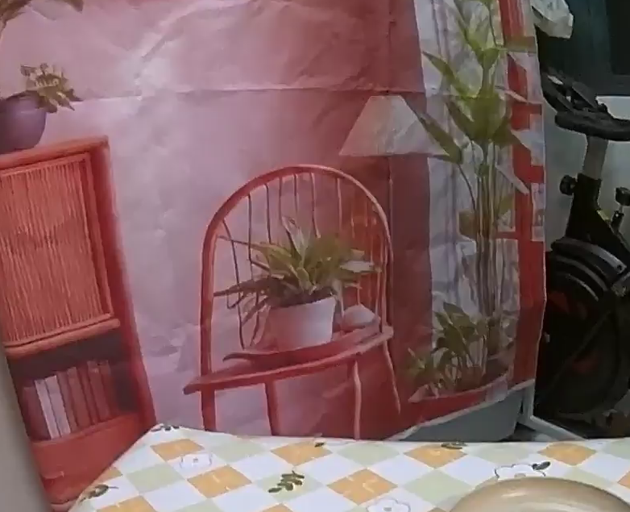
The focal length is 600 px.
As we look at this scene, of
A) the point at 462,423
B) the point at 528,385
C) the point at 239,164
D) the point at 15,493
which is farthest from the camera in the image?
the point at 528,385

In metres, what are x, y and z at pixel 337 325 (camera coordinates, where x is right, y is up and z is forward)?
(0.043, -0.134, 1.168)

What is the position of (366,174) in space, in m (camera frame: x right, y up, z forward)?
(0.100, 0.160, 1.168)

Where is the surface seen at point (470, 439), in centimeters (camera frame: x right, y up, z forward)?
(40.0, -45.8, 145.6)

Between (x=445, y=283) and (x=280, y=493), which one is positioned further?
(x=445, y=283)

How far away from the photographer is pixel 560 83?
1487 mm

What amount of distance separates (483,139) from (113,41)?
83.0cm

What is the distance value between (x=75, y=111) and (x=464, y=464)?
737mm

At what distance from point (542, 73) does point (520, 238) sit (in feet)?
1.521

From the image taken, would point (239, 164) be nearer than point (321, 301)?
Yes

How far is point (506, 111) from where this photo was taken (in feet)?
4.471

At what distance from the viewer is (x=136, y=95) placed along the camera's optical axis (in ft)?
2.982

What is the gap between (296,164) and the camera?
107.9 cm

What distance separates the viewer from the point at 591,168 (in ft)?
4.721

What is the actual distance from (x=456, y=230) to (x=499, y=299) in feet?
0.752

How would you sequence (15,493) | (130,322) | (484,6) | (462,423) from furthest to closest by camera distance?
1. (462,423)
2. (484,6)
3. (15,493)
4. (130,322)

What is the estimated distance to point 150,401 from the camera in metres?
0.969

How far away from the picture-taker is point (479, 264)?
1371 mm

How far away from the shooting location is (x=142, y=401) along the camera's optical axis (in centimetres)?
95.9

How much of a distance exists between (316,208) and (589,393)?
956 millimetres

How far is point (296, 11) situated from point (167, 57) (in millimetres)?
261

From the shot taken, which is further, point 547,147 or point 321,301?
point 547,147

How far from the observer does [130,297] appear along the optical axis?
93.7 cm
